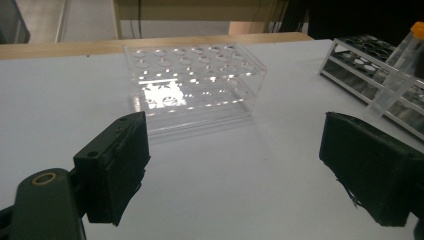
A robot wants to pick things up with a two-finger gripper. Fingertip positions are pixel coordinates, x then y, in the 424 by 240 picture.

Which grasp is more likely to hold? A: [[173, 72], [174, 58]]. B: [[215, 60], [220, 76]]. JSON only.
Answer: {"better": "B", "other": "misses"}

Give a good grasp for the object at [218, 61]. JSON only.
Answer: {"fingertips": [[210, 56], [227, 80]]}

